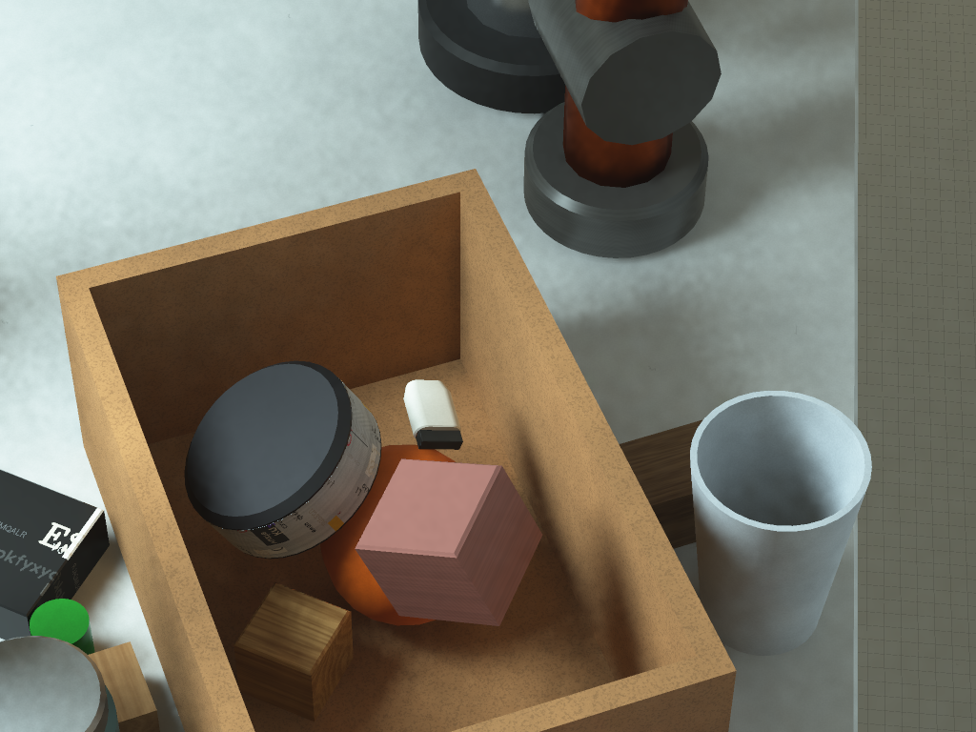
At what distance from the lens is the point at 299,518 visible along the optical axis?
1.178 meters

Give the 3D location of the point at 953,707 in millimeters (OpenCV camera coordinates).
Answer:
(335, 246, 1979)

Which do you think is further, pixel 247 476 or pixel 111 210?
pixel 111 210

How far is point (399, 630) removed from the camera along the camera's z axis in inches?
49.15

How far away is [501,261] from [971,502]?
0.948m

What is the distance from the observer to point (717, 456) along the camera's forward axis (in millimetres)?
1215

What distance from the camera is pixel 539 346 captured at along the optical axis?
1.206 metres

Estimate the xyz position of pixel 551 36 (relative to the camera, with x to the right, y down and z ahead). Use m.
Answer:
(0.031, -0.161, 1.343)

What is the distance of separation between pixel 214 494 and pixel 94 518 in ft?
0.289

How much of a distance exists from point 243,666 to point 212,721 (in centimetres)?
10.9

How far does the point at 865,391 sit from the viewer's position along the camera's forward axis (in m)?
2.175

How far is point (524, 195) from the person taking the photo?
142.5 centimetres

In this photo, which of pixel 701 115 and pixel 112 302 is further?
pixel 701 115

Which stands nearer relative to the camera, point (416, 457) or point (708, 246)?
point (416, 457)

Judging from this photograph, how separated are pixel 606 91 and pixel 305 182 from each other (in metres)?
0.199

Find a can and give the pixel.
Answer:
(283, 459)

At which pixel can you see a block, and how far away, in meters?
(450,541), 1.121 meters

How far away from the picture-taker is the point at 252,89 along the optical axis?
1.486 m

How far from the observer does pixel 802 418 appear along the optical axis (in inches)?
47.68
